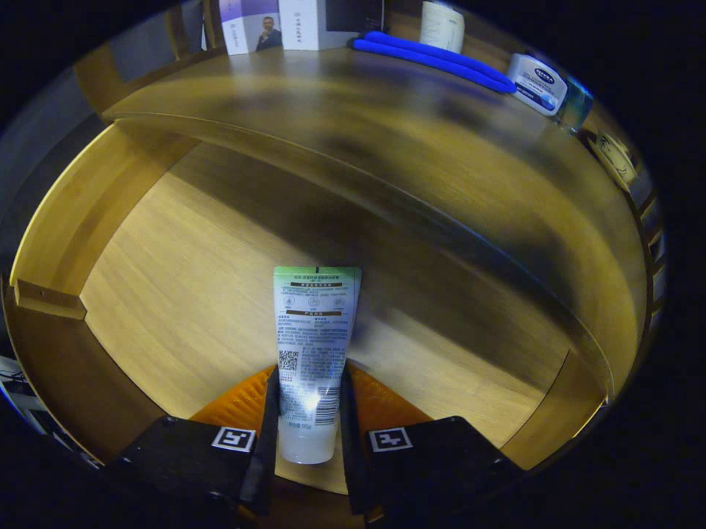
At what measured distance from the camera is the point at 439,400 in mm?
150

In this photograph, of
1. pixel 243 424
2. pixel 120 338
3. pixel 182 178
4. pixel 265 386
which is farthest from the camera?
pixel 182 178

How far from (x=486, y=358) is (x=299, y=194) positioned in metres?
0.22

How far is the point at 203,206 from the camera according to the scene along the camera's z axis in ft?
0.59

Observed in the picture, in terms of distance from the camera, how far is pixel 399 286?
0.578 ft

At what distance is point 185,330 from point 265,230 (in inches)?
4.31

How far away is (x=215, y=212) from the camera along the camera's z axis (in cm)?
17.8

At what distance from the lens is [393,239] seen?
0.617 feet

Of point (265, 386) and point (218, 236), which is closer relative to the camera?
point (265, 386)

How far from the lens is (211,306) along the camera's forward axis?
0.497ft

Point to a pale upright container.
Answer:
[443,26]

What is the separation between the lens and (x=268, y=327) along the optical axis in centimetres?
15.4

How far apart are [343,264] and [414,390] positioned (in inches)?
4.79

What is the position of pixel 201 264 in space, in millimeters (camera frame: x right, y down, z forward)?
(-117, -1, 161)

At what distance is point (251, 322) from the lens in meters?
0.15

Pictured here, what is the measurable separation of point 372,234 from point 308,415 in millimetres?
152

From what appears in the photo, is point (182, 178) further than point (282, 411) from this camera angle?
Yes

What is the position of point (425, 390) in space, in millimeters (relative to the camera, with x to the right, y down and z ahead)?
(58, 106, 152)
